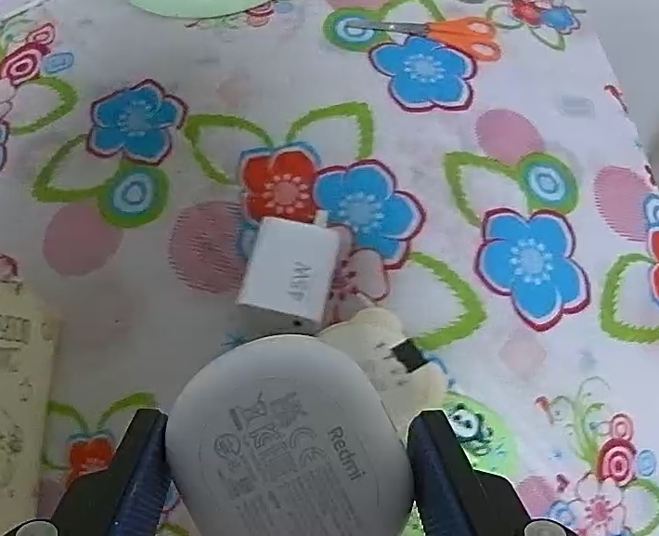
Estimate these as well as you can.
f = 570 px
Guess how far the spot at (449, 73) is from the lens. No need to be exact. 42 cm
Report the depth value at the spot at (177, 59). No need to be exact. 41 cm
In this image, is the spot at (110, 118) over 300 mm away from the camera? yes
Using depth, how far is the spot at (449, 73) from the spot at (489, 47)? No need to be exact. 5 cm
